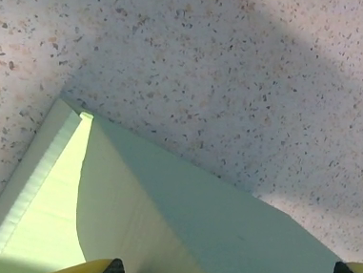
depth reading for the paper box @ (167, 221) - 10.7 centimetres.
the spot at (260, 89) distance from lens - 24.7 centimetres.
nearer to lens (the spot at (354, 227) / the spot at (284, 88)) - The spot at (284, 88).
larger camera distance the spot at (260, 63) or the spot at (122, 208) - The spot at (260, 63).
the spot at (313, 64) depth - 26.5 centimetres.
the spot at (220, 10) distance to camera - 22.0 centimetres.
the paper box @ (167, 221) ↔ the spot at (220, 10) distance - 15.2 centimetres.
